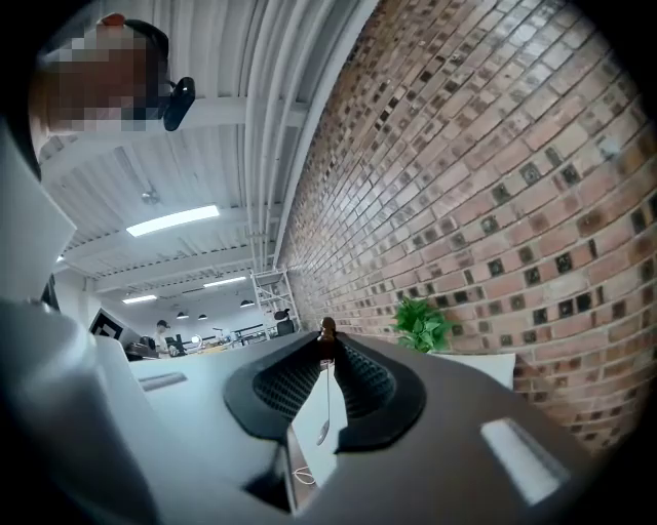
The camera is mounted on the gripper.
> How far back from the lens is point (425,294)?
Options: 1.23m | 0.82m | 0.55m
0.55m
> Depth estimate for the thin spoon handle at pixel (329,396), please.
Options: 0.24m | 0.35m | 0.51m
0.51m
> Checking: how far is point (282,236) from my camera right now?
Options: 2.59m | 1.31m
2.59m
> Depth of point (269,325) from the viewer?
Options: 2.41m | 5.27m | 3.56m | 1.63m
2.41m
> Estimate how far from the lens point (190,287) is.
Options: 5.51m | 2.49m | 8.19m | 3.70m
3.70m
